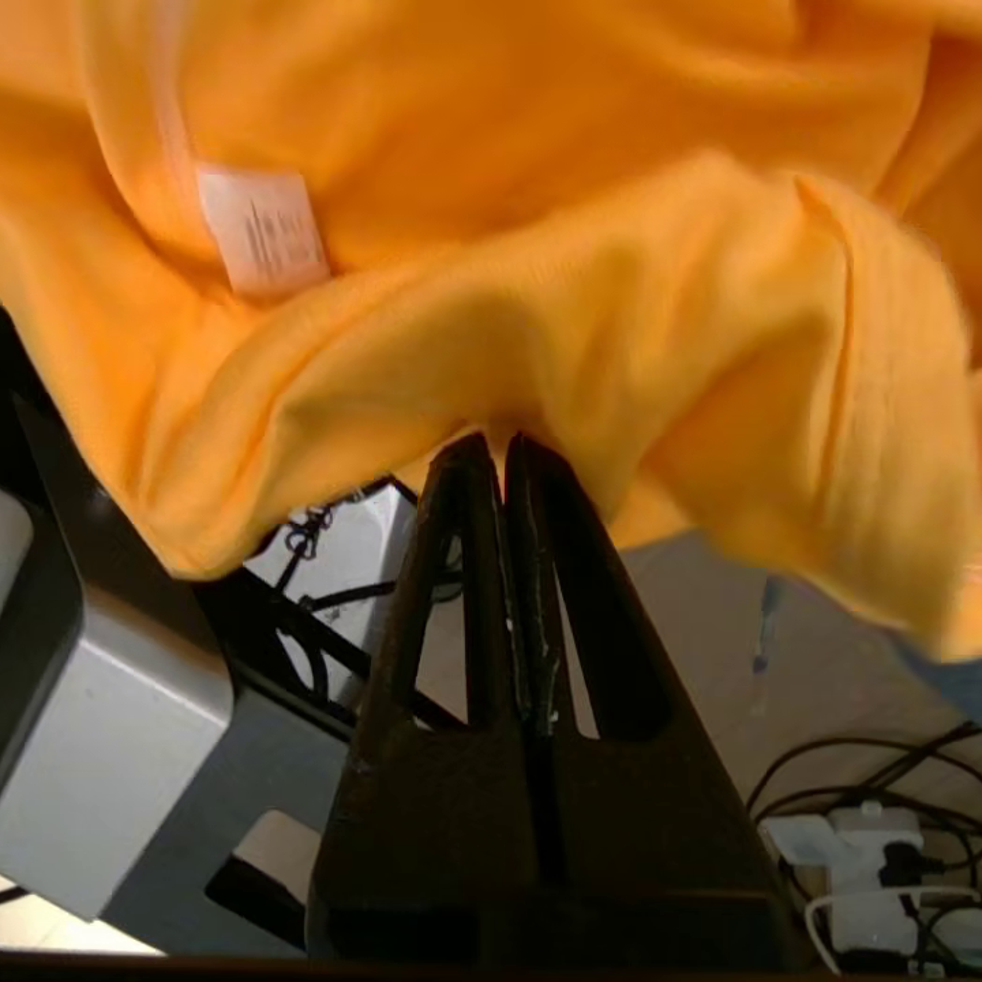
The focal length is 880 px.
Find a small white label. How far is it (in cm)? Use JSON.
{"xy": [808, 843], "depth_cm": 91.2}
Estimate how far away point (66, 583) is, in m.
0.277
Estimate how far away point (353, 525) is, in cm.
37.5
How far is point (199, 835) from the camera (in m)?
0.301
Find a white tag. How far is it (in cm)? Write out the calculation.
Position in the image: (257, 209)
Endpoints: (214, 239), (311, 210)
Apparent size = sqrt((311 - 214)^2 + (239 - 210)^2) = 101 px
Actual size: about 1.7 cm
Distance = focal length * actual size / apparent size = 880 * 1.7 / 101 = 14.8 cm
